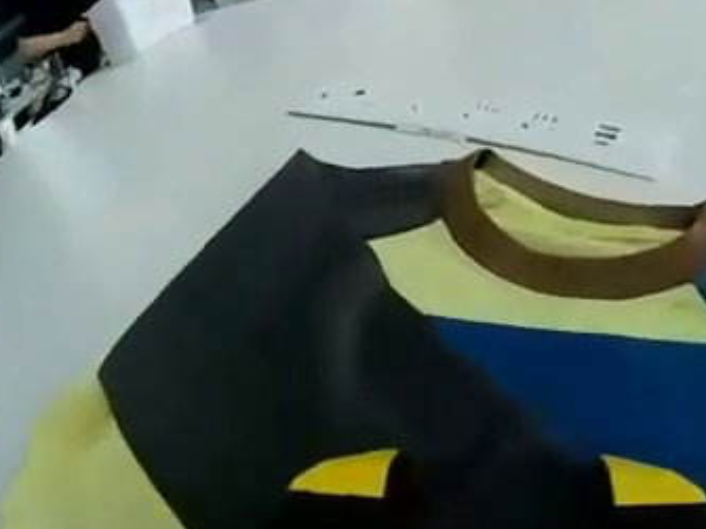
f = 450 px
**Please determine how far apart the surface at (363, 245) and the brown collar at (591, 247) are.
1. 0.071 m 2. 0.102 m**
2

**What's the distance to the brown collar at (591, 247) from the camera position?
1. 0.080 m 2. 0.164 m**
2

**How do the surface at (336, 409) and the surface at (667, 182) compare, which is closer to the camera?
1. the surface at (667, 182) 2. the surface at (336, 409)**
2

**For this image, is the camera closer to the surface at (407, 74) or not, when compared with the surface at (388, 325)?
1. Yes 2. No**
2

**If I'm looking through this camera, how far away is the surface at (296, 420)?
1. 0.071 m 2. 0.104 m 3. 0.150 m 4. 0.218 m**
3

